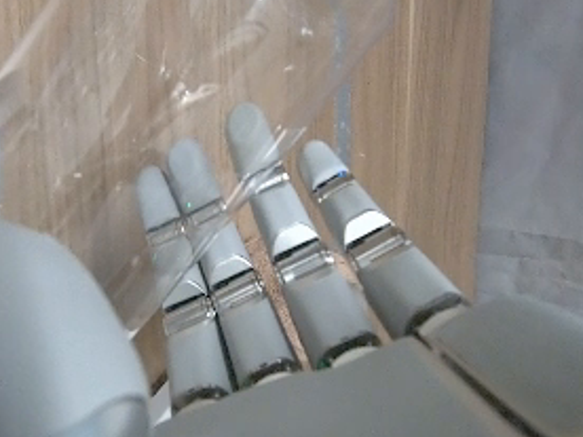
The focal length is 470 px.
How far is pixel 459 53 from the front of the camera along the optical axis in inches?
20.65

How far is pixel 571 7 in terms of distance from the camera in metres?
0.530

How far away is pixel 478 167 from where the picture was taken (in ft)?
1.895

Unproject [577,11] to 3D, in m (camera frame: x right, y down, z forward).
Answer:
(0.267, -0.181, 0.526)

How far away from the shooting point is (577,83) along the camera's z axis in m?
0.524

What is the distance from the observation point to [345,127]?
1.260ft

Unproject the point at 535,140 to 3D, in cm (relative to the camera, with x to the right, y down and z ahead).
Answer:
(24.4, -7.2, 54.7)

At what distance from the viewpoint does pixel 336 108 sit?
0.375 meters

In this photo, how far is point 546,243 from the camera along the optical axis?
54.2 cm

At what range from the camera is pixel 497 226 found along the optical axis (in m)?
0.572

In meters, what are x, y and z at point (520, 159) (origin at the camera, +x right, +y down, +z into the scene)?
(0.235, -0.055, 0.556)

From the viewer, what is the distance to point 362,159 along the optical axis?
15.93 inches
